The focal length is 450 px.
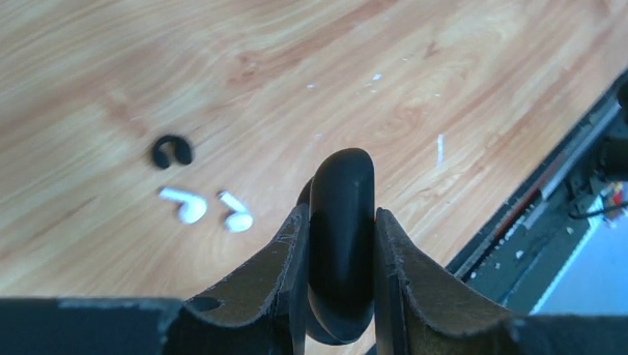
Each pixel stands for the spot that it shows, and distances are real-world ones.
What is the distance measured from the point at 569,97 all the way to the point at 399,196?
1.057 feet

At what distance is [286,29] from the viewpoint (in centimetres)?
34.7

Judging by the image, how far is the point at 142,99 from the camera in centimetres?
29.9

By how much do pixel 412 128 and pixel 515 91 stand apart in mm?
170

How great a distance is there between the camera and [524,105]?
51.7cm

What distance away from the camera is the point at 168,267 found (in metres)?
0.317

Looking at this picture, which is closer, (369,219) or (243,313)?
(243,313)

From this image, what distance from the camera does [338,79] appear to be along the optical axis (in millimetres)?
376

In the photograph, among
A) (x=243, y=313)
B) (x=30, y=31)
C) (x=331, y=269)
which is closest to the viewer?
(x=243, y=313)

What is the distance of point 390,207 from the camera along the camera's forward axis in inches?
16.49

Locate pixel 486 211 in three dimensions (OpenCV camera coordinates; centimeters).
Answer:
(19.5, 3.9, 49.5)

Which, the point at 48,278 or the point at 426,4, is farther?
the point at 426,4

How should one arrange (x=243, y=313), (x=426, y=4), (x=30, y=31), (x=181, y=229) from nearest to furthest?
(x=243, y=313) < (x=30, y=31) < (x=181, y=229) < (x=426, y=4)

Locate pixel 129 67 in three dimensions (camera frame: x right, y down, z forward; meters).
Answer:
(-0.118, -0.070, 0.292)

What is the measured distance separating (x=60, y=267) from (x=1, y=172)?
6.5 cm

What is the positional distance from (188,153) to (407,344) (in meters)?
0.260

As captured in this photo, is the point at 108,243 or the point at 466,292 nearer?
the point at 466,292

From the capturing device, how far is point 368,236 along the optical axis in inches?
5.59

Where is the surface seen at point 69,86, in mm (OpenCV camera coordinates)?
(-146, -55, 277)

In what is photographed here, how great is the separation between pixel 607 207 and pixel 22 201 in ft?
2.319

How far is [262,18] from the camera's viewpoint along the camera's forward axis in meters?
0.336

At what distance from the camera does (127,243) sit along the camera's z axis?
0.992 feet

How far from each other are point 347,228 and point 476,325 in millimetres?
77
